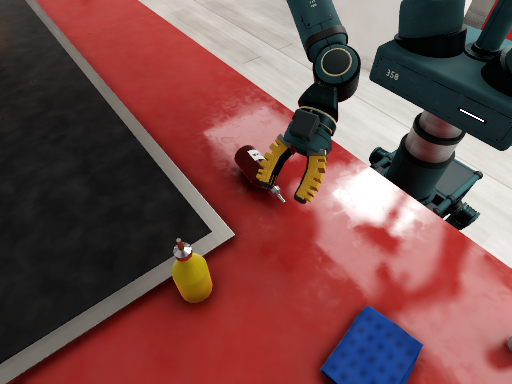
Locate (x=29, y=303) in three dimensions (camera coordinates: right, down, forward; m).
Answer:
(-0.345, 0.170, 0.483)

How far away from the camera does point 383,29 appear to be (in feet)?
7.559

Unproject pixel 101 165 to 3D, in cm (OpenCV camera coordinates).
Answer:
(-32.5, -5.6, 66.7)

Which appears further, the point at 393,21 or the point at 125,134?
the point at 393,21

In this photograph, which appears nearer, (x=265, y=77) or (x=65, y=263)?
(x=65, y=263)

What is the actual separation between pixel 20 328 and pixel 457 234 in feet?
2.377

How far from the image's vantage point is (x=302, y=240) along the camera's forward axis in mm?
566

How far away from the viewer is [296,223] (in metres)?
0.589

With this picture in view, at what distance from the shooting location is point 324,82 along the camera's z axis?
47.3 cm

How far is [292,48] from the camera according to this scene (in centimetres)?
281.6

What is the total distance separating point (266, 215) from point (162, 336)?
10.50 inches

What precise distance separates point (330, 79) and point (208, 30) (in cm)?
298.8

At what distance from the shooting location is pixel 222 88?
87.0cm

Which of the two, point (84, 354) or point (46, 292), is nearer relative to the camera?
point (84, 354)

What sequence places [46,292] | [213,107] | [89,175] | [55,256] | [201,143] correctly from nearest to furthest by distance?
[46,292] < [55,256] < [89,175] < [201,143] < [213,107]

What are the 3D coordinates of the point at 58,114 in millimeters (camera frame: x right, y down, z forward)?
(-485, -190, 778)

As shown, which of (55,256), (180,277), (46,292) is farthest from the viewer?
(55,256)

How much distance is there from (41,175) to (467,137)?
2316mm

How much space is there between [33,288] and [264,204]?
40.6cm

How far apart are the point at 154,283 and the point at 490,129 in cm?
75.3

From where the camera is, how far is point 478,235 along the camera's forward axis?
159.2cm

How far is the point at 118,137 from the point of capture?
723 mm

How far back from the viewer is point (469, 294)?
502mm
